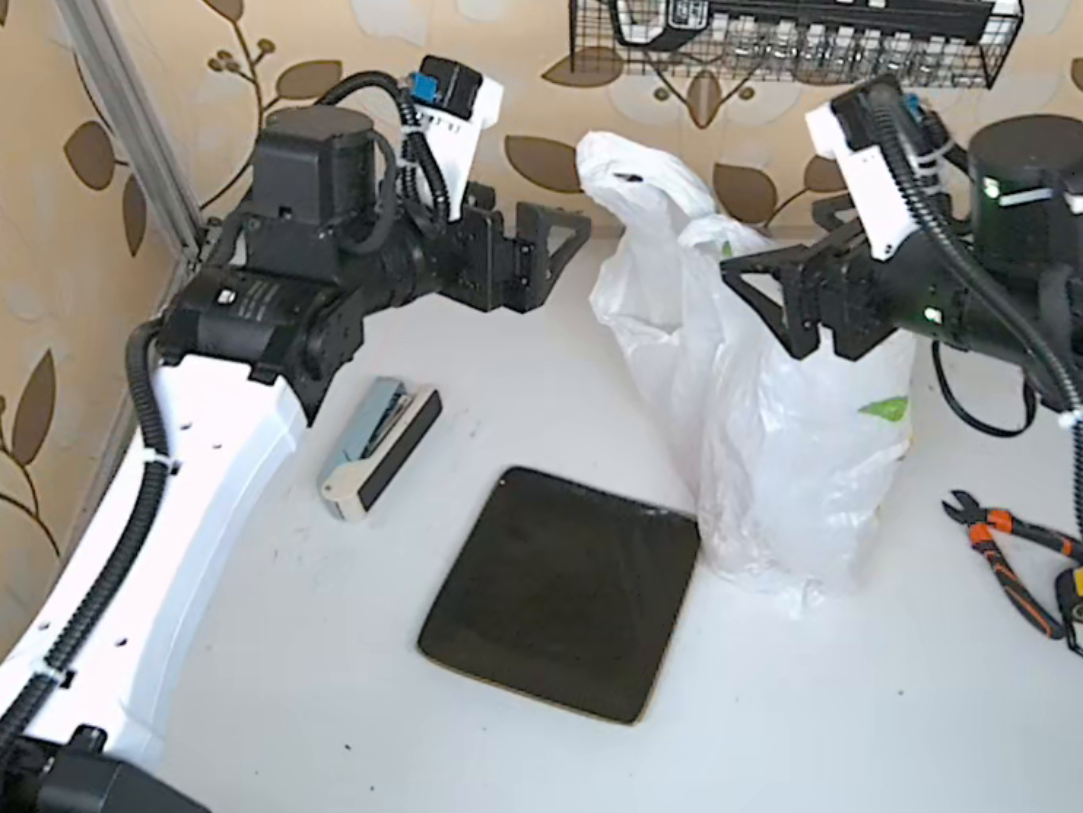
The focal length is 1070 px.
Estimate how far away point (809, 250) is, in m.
0.577
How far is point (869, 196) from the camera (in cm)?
61.1
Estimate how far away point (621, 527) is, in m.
0.986
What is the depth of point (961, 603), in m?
0.936
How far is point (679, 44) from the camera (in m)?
0.912
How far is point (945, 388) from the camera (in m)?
0.622
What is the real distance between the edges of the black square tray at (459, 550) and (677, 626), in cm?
20.6
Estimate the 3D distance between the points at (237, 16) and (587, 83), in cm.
35.1
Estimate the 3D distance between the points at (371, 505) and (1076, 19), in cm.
82.6
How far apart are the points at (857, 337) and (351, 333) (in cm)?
27.5
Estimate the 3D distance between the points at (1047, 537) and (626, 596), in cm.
38.1
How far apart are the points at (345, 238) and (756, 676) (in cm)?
52.4
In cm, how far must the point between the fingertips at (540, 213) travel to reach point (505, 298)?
9.4
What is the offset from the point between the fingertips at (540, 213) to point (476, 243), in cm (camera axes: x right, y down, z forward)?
-3.0, 2.9, -9.8
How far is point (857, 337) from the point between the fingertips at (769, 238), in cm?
10.8
